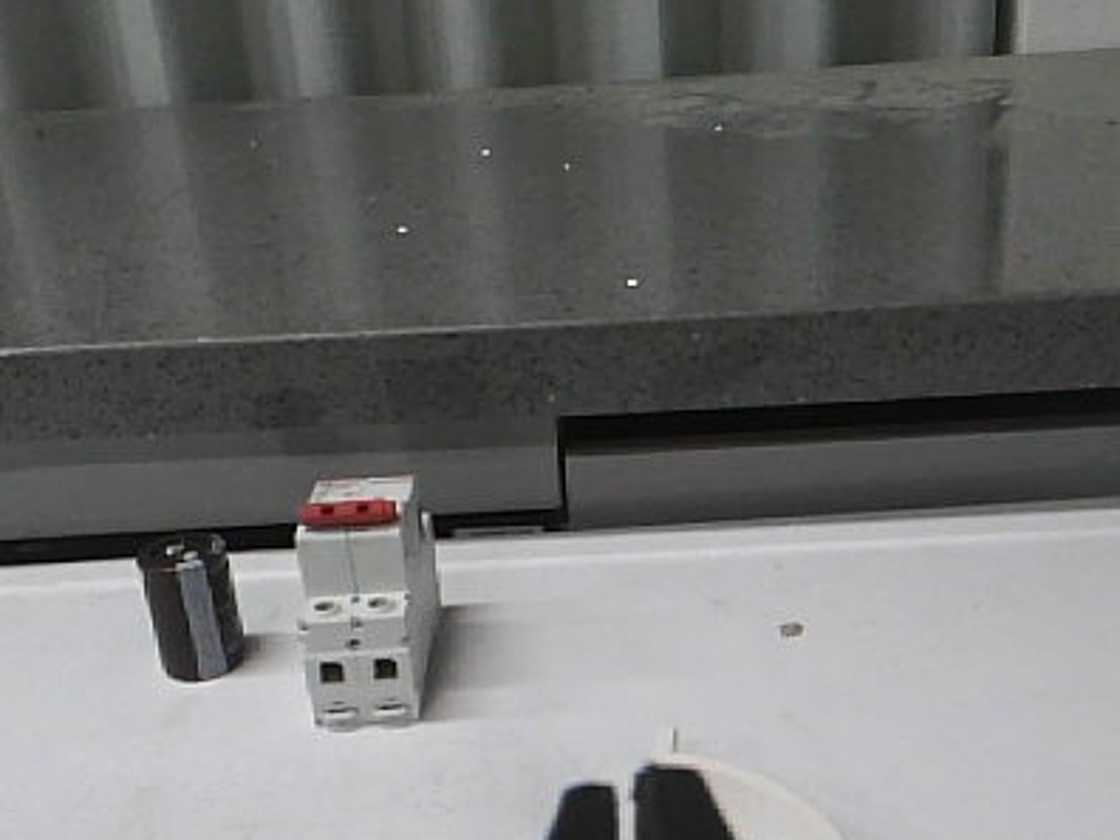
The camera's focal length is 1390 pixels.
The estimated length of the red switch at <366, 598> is eighty-one millimetres.
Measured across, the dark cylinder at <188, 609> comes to twenty-nine millimetres.
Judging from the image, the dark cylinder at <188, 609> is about fifty-one millimetres long.
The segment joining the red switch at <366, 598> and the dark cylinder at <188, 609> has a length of sixty-nine millimetres.
